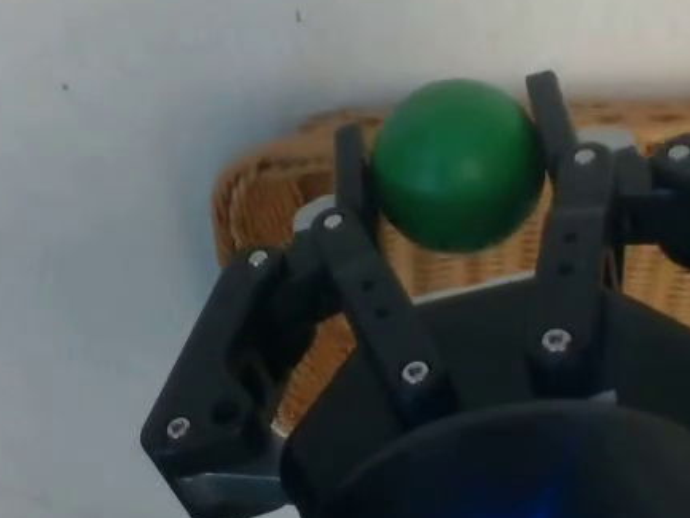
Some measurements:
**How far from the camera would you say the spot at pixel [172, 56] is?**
16.7 inches.

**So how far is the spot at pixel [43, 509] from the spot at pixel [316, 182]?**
13.7 inches.

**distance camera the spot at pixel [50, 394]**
22.7 inches.

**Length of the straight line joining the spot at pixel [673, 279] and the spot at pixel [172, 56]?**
10.2 inches.

